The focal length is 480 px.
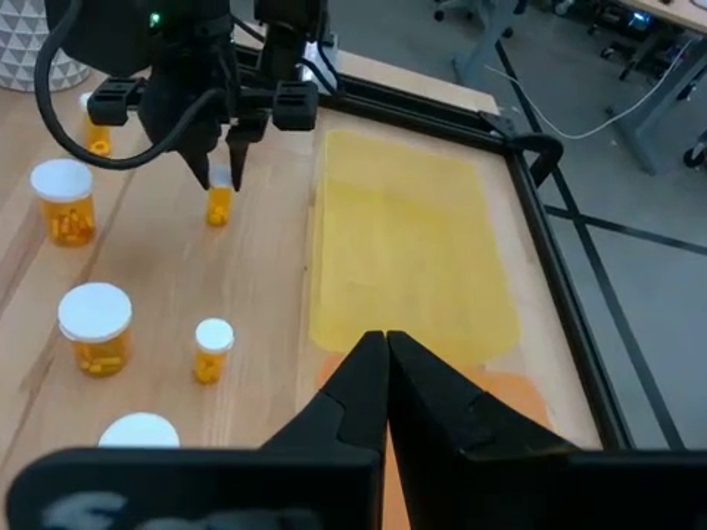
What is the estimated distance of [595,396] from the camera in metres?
0.481

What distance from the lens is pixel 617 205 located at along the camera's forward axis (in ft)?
8.155

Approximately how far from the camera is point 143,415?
0.927 feet

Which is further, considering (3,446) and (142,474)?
(3,446)

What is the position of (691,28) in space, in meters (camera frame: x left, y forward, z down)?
(-1.545, 2.233, -1.083)

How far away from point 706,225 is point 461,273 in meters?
2.751

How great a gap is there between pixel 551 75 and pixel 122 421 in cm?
367.5

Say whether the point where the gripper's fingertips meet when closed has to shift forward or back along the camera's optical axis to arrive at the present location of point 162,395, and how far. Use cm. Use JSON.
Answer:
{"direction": "forward", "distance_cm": 24.8}

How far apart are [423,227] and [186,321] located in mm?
302

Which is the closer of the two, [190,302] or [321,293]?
[190,302]

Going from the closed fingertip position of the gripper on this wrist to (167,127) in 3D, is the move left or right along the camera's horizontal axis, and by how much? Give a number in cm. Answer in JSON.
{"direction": "left", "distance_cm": 13.4}

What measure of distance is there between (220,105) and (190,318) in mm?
182

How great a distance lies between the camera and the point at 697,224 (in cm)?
261.0

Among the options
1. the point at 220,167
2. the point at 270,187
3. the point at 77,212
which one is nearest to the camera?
the point at 77,212

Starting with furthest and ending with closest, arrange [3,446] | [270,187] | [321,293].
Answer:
1. [270,187]
2. [321,293]
3. [3,446]

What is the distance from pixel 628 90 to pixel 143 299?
13.652 feet

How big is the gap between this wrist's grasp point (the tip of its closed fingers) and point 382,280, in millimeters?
395

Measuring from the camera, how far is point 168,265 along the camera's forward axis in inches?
17.00

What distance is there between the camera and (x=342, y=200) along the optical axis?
56.3cm

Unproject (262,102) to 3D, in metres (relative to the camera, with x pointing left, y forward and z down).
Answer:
(0.073, 0.382, -0.131)

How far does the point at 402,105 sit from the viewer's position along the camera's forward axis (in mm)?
722

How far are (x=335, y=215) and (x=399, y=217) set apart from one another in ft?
0.274

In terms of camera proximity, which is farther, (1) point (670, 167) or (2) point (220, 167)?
(1) point (670, 167)

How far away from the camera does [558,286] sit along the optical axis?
1.866 ft

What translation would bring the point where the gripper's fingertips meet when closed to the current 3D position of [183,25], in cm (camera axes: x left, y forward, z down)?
(12.0, 20.4, -17.9)

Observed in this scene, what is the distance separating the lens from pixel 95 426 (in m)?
0.329

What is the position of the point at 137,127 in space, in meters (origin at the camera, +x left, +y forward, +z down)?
(0.246, 0.533, -0.157)
